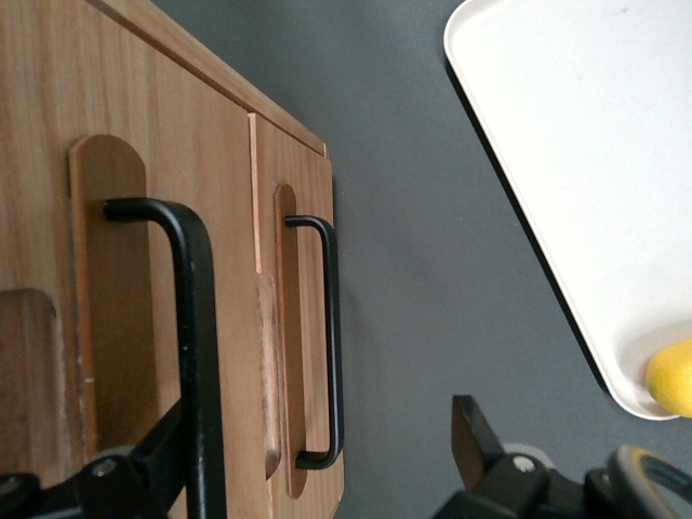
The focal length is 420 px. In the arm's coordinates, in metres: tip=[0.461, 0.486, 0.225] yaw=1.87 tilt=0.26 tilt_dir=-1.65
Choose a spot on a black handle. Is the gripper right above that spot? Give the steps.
Black handle: at (308, 460)
Where the gripper would land: (405, 307)
Gap right in the image ≈ -0.049 m
Gap up in the image ≈ -0.085 m
Image right, in the arm's axes = (cos(yaw), sin(yaw)) = (cos(1.87), sin(1.87)) = (-0.295, 0.956)
Image up, in the arm's axes = (-sin(yaw), cos(yaw)) = (-0.956, -0.295)
Move = gap right × image right + gap up × image up = -0.049 × (-0.295, 0.956) + (-0.085) × (-0.956, -0.295) = (0.096, -0.022) m
New position = tip + move = (0.461, 0.486) + (0.096, -0.022) = (0.557, 0.464) m
Distance to move = √(0.096² + (-0.022)²) = 0.098 m
Lined up (within 0.02 m)? 0.098 ≥ 0.02, so no
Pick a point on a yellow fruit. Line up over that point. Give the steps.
Yellow fruit: at (668, 370)
Where the gripper would land: (405, 307)
Gap right in the image ≈ 0.200 m
Gap up in the image ≈ -0.039 m
Image right, in the arm's axes = (cos(yaw), sin(yaw)) = (cos(1.87), sin(1.87)) = (-0.295, 0.956)
Image up, in the arm's axes = (-sin(yaw), cos(yaw)) = (-0.956, -0.295)
Move = gap right × image right + gap up × image up = 0.200 × (-0.295, 0.956) + (-0.039) × (-0.956, -0.295) = (-0.022, 0.203) m
New position = tip + move = (0.461, 0.486) + (-0.022, 0.203) = (0.439, 0.689) m
Distance to move = √((-0.022)² + 0.203²) = 0.204 m
Lined up before moving (within 0.02 m)? 0.204 ≥ 0.02, so no
